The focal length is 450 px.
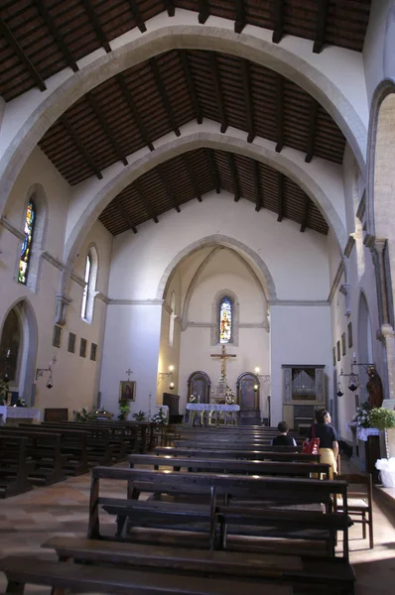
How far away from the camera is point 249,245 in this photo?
1988cm

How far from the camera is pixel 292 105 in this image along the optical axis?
1220 centimetres

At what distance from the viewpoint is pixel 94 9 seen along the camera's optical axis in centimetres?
1007

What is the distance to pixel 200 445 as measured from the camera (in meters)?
6.71

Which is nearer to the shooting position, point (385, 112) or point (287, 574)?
point (287, 574)

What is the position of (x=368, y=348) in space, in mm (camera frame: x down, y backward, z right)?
(1305, -11539, 4372)

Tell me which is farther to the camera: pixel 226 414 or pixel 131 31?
pixel 226 414

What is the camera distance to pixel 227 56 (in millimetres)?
11930

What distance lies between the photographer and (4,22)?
9.41 metres

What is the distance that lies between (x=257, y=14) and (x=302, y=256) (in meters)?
10.8

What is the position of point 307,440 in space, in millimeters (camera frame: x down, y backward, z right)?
(2114, -6660, 1616)

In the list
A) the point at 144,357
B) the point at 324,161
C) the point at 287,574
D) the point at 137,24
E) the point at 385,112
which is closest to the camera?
the point at 287,574

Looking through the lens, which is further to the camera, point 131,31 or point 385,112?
point 131,31

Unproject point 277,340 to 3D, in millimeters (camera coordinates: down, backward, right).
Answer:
(1778, -18609, 3290)

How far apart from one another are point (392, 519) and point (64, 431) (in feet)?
18.9

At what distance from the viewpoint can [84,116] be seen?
13273mm

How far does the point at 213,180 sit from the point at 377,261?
39.6 ft

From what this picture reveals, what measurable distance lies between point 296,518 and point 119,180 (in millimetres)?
14417

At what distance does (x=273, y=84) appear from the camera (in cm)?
1188

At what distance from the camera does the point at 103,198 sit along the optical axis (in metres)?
16.0

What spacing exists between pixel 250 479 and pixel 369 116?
25.8 ft

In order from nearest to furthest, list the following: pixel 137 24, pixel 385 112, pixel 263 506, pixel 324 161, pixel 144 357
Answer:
pixel 263 506 < pixel 385 112 < pixel 137 24 < pixel 324 161 < pixel 144 357

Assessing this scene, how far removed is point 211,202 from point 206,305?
272 inches
